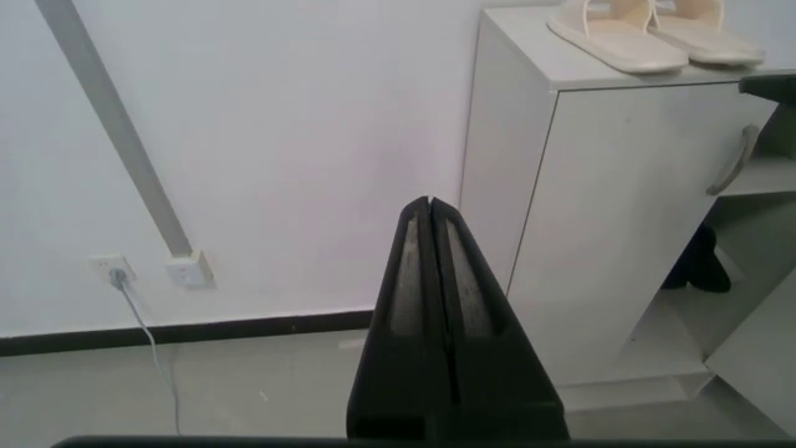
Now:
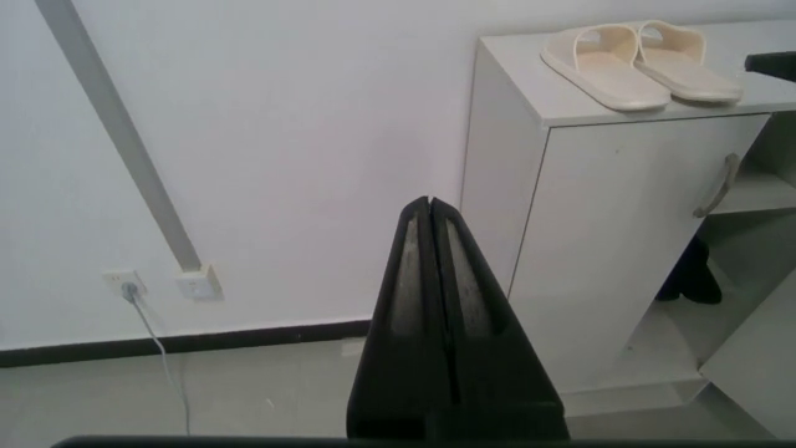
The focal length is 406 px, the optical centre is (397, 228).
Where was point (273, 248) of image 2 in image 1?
[266, 233]
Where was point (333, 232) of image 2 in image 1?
[330, 217]
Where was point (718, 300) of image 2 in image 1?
[726, 288]
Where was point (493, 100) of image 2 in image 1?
[497, 72]
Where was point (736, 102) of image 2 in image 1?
[757, 66]
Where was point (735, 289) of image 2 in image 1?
[744, 277]
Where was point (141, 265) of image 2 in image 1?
[129, 251]
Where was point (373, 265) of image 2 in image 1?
[371, 253]
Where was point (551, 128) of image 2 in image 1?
[560, 92]
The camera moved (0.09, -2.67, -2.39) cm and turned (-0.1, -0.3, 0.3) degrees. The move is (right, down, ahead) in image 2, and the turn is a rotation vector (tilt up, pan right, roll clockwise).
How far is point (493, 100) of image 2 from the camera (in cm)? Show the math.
Match in image 1: (497, 72)
Lens distortion: small
Without the rotation = (497, 72) rotated by (0.1, 0.3, -0.3) degrees = (499, 70)
Parallax in y = 70 - 100 = -30 px
Pixels from centre = 70 - 228 = -158 px
Depth = (focal length · move down - pixels from centre · move ahead) / parallax = (406 · (-2.67) - (-158) · (-2.39)) / (-30) = (-1084.02 - 377.62) / (-30) = -1461.64 / (-30) = 48.7 cm
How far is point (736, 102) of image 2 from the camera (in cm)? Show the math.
Match in image 1: (757, 66)
Lens distortion: small
Without the rotation = (757, 66) rotated by (0.1, 0.3, -0.3) degrees = (760, 63)
Parallax in y = 63 - 102 = -39 px
Pixels from centre = 63 - 228 = -165 px
Depth = (focal length · move down - pixels from centre · move ahead) / parallax = (406 · (-2.67) - (-165) · (-2.39)) / (-39) = (-1084.02 - 394.35) / (-39) = -1478.37 / (-39) = 37.9 cm
